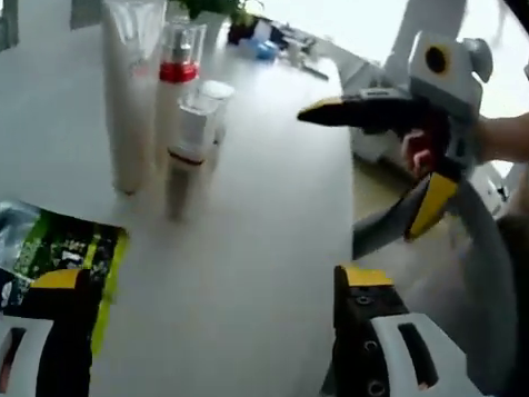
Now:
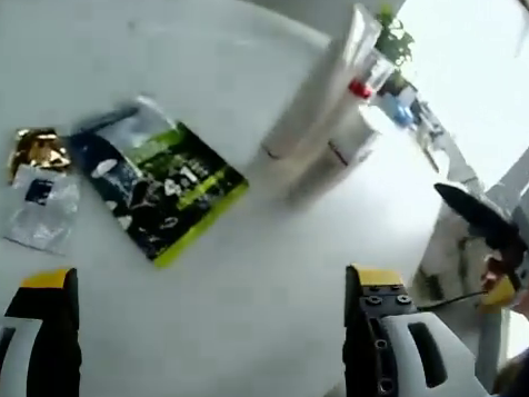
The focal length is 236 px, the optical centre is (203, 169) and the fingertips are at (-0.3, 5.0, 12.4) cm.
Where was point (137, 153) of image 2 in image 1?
[21, 263]
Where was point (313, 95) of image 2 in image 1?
[121, 119]
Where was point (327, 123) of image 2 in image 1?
[159, 133]
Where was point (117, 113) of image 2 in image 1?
out of view
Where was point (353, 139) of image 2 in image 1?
[190, 136]
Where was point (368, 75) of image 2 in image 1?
[179, 52]
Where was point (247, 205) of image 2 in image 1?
[137, 249]
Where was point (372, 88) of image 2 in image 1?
[193, 62]
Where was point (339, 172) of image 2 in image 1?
[200, 172]
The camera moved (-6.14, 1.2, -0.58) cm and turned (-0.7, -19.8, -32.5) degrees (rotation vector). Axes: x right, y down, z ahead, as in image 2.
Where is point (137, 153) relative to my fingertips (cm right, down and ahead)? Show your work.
Match in image 1: (21, 263)
Lens distortion: too large to triangulate
Depth ~ 20.5 cm
Right of the camera ~ -6.0 cm
Down from the camera ~ -1.4 cm
From the fingertips = (right, down, depth) - fingertips = (-6.0, -1.4, 20.5) - (-0.3, 5.0, 12.4) = (-5.7, -6.4, 8.1) cm
Between the fingers? no
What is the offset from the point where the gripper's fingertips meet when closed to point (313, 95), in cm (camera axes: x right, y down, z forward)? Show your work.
Match in image 1: (121, 119)
Lens distortion: too large to triangulate
Depth ~ 15.9 cm
Right of the camera ~ 8.3 cm
Down from the camera ~ -5.6 cm
From the fingertips = (right, down, depth) - fingertips = (8.3, -5.6, 15.9) - (-0.3, 5.0, 12.4) = (8.6, -10.6, 3.5) cm
Between the fingers? no
